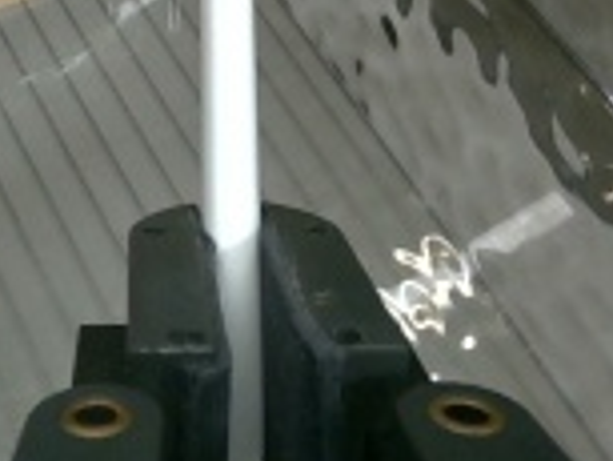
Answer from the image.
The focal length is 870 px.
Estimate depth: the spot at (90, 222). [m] Roughly 0.220 meters
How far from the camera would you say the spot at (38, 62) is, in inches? Roughly 9.4 inches
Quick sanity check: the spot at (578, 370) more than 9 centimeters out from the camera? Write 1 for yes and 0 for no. 1
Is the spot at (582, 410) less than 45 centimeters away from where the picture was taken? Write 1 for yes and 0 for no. 1
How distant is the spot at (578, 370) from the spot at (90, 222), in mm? Roughly 124 millimeters
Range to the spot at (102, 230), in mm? Roughly 220 millimeters
